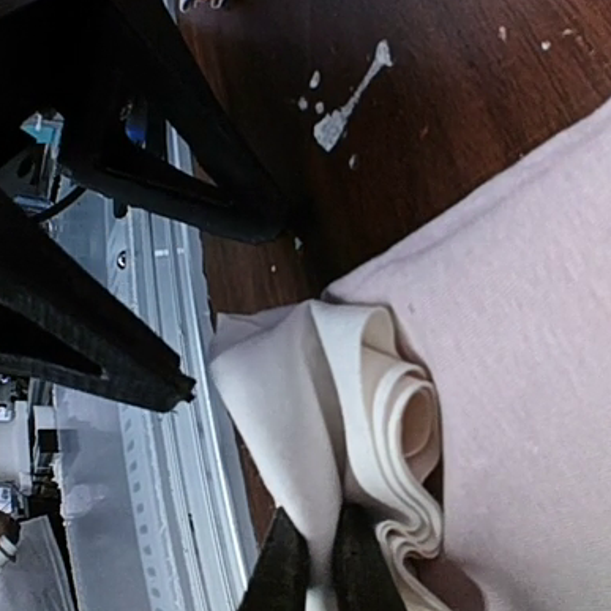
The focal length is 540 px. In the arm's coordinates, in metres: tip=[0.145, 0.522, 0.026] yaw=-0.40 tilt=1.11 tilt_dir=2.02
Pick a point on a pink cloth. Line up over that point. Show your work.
Pink cloth: pixel (603, 311)
Going straight down, the gripper lands at: (378, 517)
Gap right in the image ≈ 0.052 m
Gap up in the image ≈ 0.037 m
Image right, in the arm's axes = (cos(yaw), sin(yaw)) = (cos(-0.40), sin(-0.40)) = (0.921, -0.389)
Image up, in the arm's axes = (-sin(yaw), cos(yaw)) = (0.389, 0.921)
Move = gap right × image right + gap up × image up = 0.052 × (0.921, -0.389) + 0.037 × (0.389, 0.921) = (0.062, 0.014) m
Goal = tip + move = (0.145, 0.522) + (0.062, 0.014) = (0.207, 0.536) m
Distance to move = √(0.062² + 0.014²) = 0.064 m
Lined up to begin with (within 0.02 m)? 0.064 ≥ 0.02, so no
